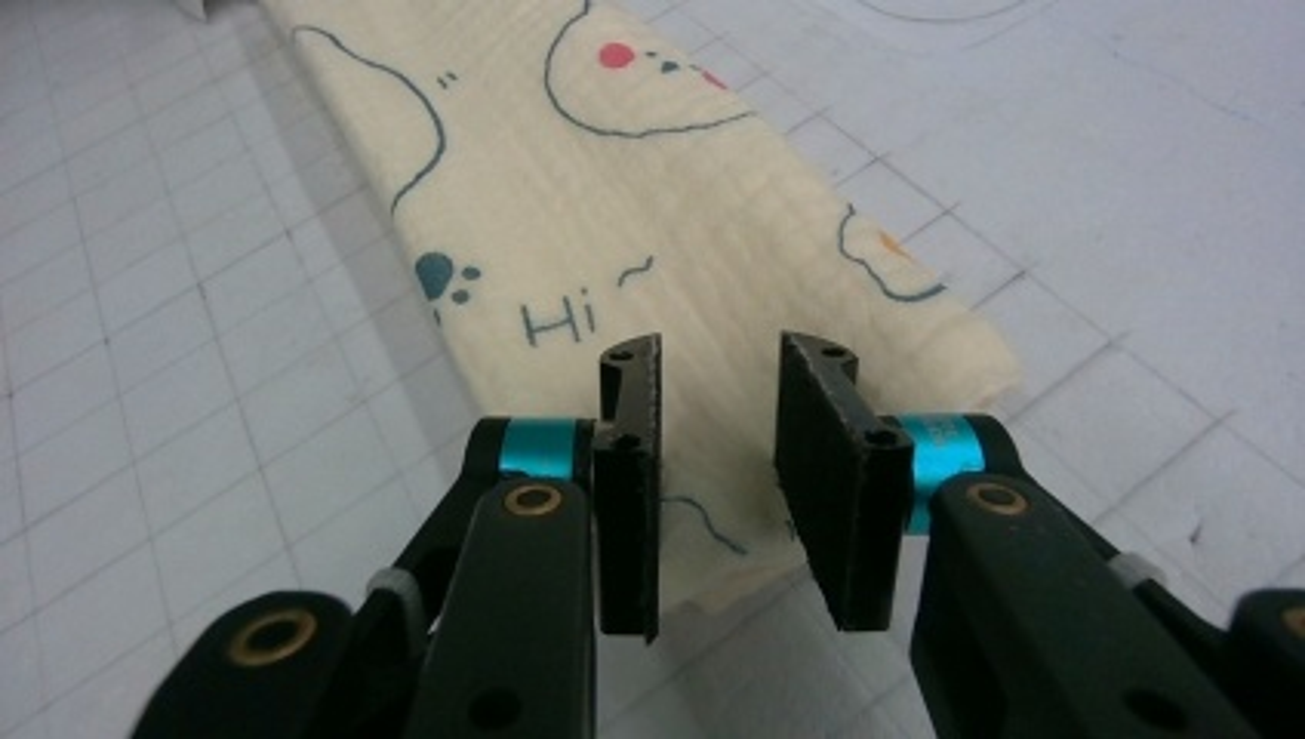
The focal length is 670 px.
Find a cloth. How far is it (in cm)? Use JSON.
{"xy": [614, 214], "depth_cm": 13.7}
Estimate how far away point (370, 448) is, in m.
0.13
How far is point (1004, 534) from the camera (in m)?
0.06
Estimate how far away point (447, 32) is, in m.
0.18
